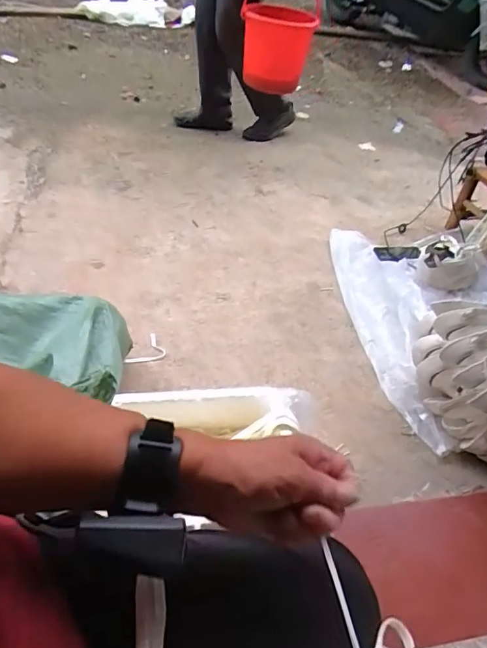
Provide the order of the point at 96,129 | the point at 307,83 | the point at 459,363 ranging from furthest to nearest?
the point at 307,83 → the point at 96,129 → the point at 459,363

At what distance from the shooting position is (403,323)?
121.2cm

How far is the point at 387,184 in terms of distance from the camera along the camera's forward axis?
1.777 metres

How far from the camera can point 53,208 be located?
1.556 metres

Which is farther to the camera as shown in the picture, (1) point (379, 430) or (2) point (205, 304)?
(2) point (205, 304)

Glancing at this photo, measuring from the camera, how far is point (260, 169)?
71.56 inches

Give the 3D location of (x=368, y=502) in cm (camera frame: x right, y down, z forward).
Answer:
(23.7, 33.8, 90.4)

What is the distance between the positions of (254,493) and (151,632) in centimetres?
12.6

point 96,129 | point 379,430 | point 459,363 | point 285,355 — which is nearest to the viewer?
point 459,363

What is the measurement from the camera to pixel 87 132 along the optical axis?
6.819ft

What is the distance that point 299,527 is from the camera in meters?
0.335

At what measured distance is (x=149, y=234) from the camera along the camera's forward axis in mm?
1494

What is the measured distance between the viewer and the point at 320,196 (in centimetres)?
167.5

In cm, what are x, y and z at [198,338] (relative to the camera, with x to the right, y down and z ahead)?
(-11.1, 3.5, 117.8)

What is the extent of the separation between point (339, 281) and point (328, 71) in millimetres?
1548

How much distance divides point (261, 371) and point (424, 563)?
1.635 ft

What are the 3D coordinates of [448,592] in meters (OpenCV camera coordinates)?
(0.336, 0.440, 0.785)

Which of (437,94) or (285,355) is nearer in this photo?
(285,355)

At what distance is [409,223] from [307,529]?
1460 millimetres

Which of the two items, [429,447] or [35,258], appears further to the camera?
[35,258]

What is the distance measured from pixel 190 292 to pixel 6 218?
2.223 feet

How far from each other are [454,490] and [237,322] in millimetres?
616

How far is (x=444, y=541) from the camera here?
837mm
